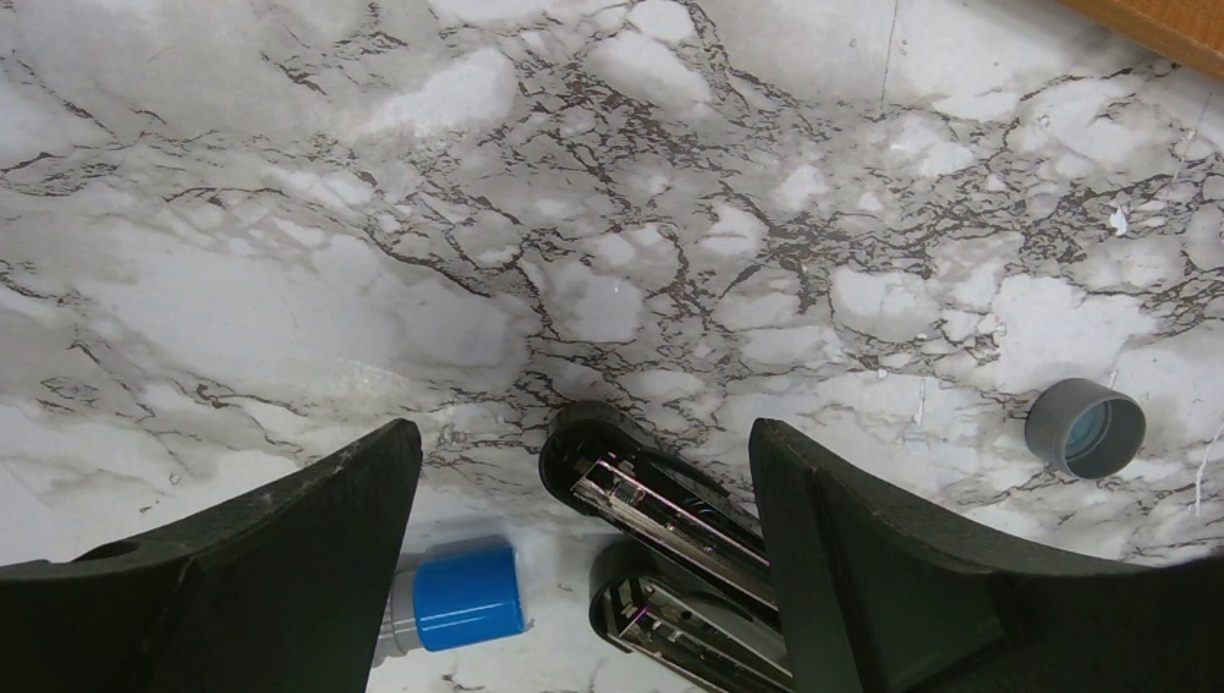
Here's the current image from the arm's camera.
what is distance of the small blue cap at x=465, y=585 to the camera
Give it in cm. 19.0 centimeters.
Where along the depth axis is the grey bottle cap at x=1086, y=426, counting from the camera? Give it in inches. 8.8 inches.
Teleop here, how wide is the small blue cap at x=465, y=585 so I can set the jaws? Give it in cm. 3.1 centimeters.
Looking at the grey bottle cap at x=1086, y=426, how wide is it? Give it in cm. 3.8 centimeters.
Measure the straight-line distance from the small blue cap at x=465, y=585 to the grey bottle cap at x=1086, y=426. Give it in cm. 22.3 centimeters.
